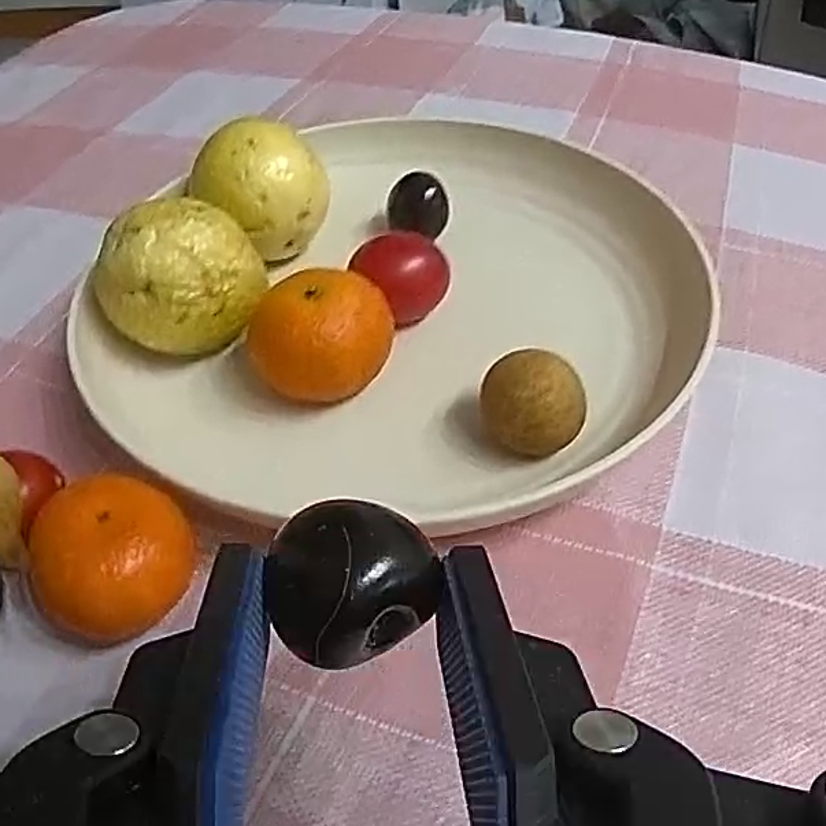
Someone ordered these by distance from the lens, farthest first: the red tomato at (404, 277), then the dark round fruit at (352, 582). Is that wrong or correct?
correct

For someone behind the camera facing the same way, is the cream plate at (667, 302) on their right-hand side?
yes

